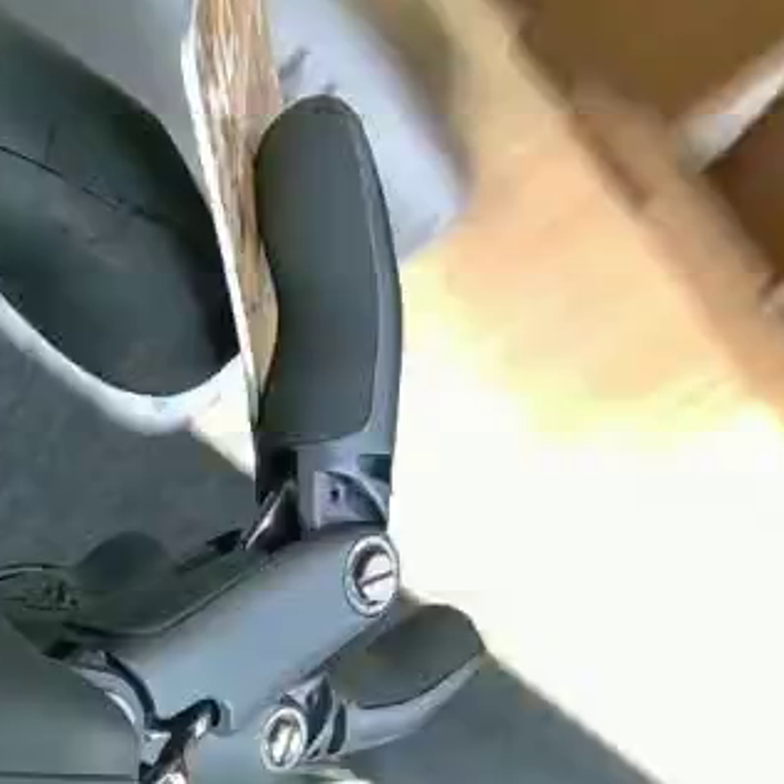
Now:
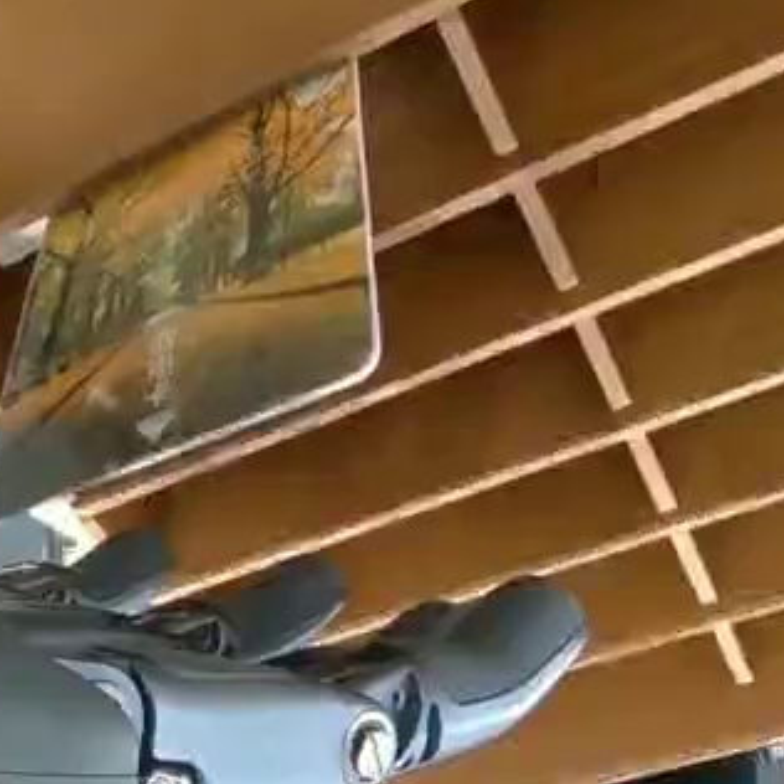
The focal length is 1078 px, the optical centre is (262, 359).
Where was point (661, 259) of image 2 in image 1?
out of view
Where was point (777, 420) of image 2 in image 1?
out of view
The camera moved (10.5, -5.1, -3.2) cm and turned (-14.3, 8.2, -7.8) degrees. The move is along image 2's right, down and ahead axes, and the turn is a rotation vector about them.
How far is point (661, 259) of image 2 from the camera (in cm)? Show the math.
In image 1: out of view, so can't triangulate
Estimated depth ≈ 16.8 cm
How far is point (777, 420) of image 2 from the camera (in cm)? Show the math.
In image 1: out of view, so can't triangulate
Estimated depth ≈ 19.5 cm
